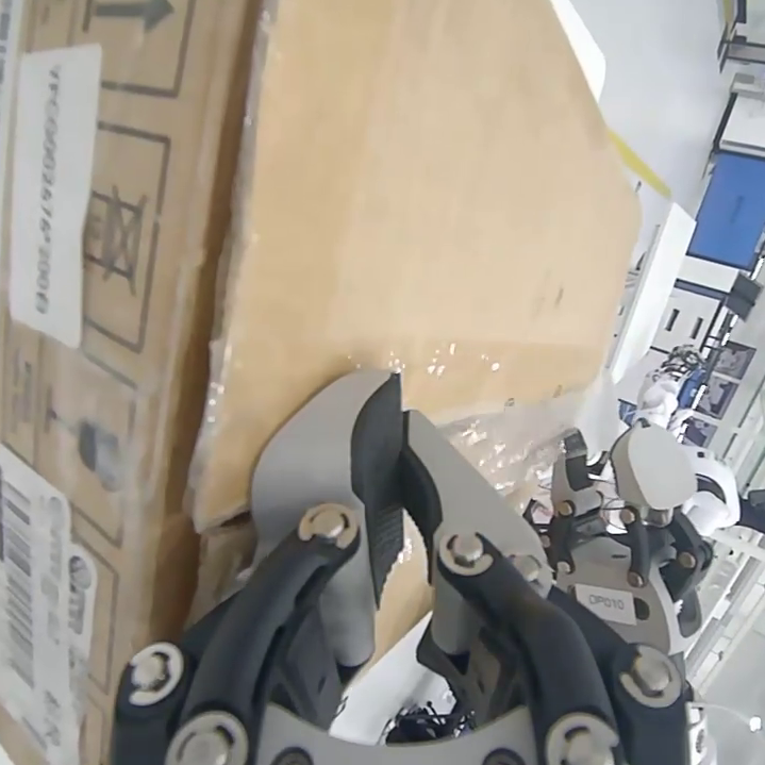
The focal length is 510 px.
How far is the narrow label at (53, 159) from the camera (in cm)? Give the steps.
Real span ≈ 5.0 cm
Endpoints: (41, 331), (61, 49)
Apparent span = sqrt((61 - 41)^2 + (331 - 49)^2) = 283 px
Distance from the camera = focal length * real span / apparent span = 510 * 5.0 / 283 = 9.0 cm
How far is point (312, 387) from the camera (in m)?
0.098
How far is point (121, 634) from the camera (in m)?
0.098
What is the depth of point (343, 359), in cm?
10.3
